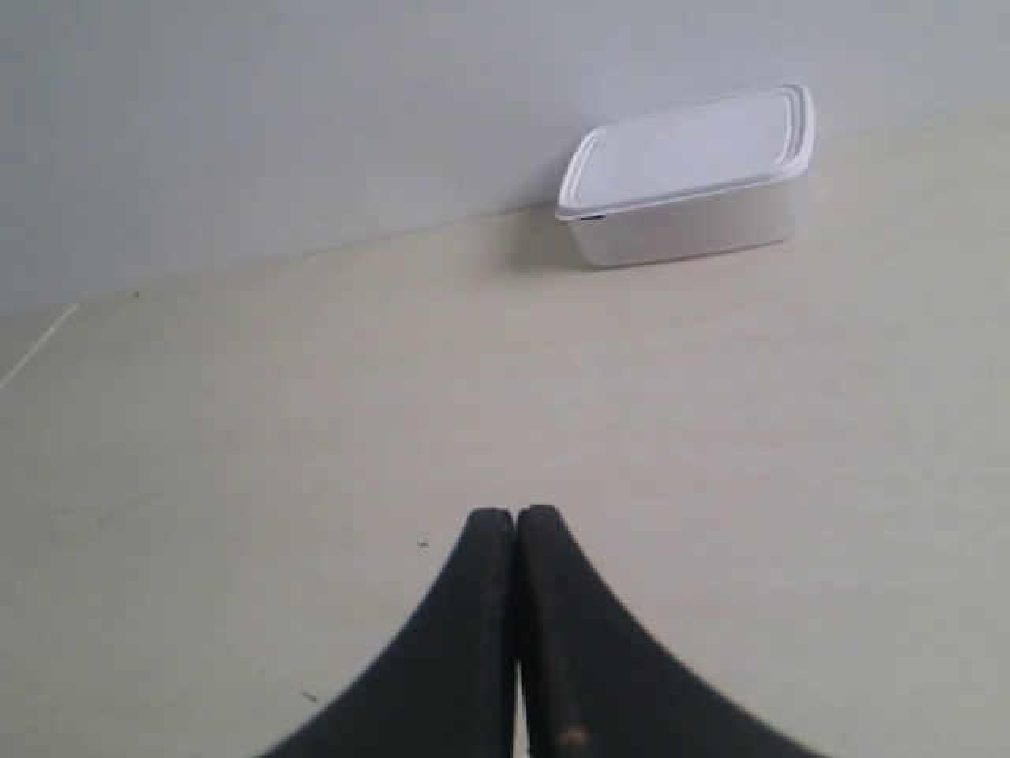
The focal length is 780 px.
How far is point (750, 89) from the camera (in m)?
0.619
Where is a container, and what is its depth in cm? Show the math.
Position in the image: (696, 180)
Opposite edges: (557, 205), (810, 157)
Size in pixels = sqrt((810 - 557)^2 + (205 - 157)^2) = 258 px
Physical size ≈ 18.4 cm
Distance = focal length * physical size / size in pixels = 780 * 18.4 / 258 = 55.6 cm
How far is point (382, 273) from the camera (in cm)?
77.5
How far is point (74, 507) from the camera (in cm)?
67.9
